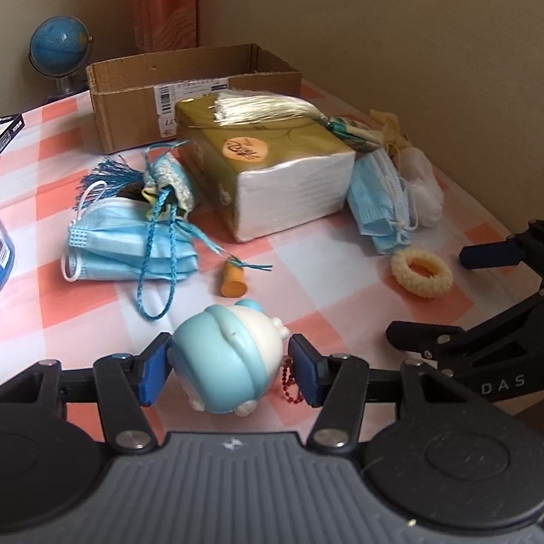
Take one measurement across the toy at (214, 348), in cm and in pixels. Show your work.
Physical size ≈ 4.2 cm
Edges: (180, 325), (270, 386)
Size in the image = √((270 - 180)² + (386 - 325)²) = 109 px
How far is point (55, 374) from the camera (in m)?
0.084
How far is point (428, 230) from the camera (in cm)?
25.1
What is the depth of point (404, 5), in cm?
27.0
